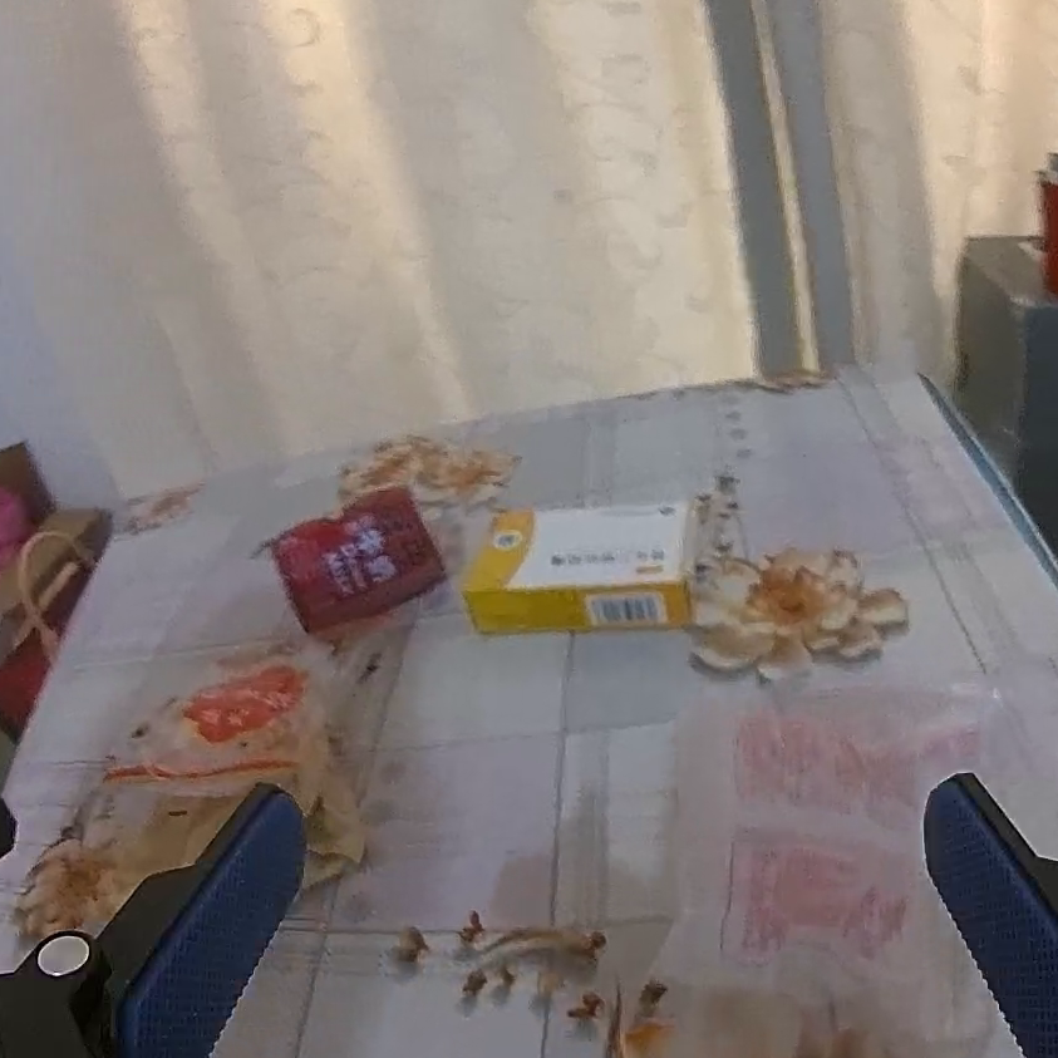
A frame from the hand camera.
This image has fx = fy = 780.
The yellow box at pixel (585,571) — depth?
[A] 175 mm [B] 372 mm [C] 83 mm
B
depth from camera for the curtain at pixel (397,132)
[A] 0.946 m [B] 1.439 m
A
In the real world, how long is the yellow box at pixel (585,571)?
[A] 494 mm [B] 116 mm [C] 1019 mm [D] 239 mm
B
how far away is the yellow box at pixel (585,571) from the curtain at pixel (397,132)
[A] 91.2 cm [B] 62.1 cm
A
